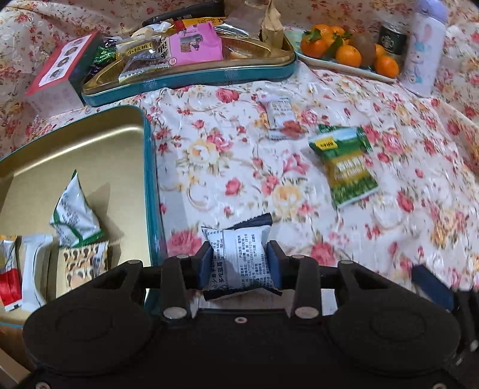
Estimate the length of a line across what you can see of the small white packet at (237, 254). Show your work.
True size: about 4.0 cm
Opposite edges: (236, 229), (239, 289)
Size in the image = sqrt((239 - 236)^2 + (289 - 229)^2) = 60 px
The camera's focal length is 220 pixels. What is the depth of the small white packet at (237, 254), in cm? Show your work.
Depth = focal length * true size / size in the image = 220 * 4.0 / 60 = 14.7 cm
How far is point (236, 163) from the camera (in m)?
0.20
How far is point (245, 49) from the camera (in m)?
0.25
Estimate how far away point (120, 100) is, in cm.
24.1
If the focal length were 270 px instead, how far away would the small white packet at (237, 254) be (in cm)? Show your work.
Depth = focal length * true size / size in the image = 270 * 4.0 / 60 = 18.0 cm
